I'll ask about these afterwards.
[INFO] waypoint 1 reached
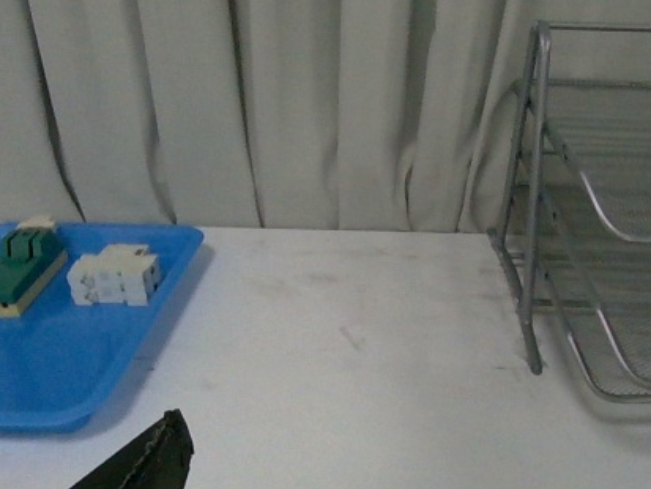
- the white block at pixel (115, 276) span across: 0.083 m
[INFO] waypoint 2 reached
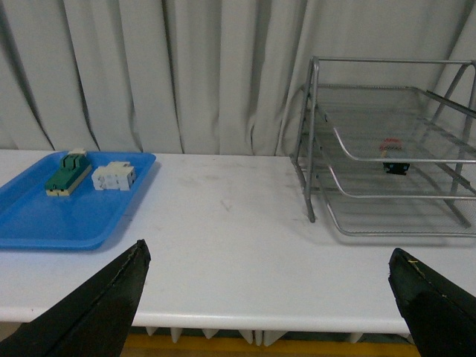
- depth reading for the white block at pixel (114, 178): 0.593 m
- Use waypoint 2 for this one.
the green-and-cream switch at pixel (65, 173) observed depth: 0.608 m
